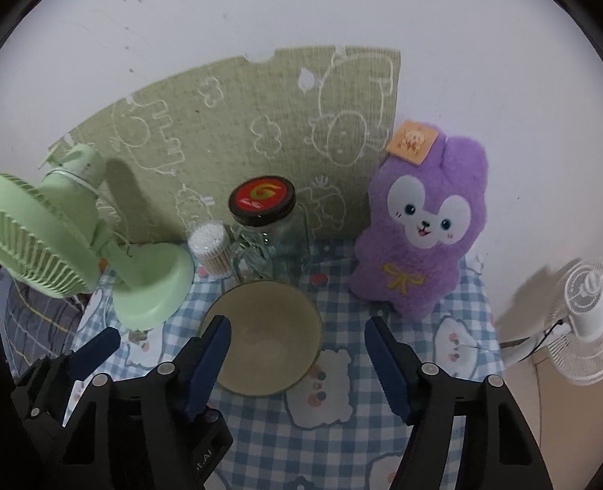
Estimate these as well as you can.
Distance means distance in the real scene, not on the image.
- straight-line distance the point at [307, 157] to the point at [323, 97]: 8 centimetres
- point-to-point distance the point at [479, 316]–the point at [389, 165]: 24 centimetres
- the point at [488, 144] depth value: 22 centimetres
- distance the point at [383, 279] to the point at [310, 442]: 20 centimetres
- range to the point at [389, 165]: 23 centimetres
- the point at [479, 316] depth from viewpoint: 26 centimetres
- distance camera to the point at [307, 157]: 28 centimetres
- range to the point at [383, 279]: 26 centimetres
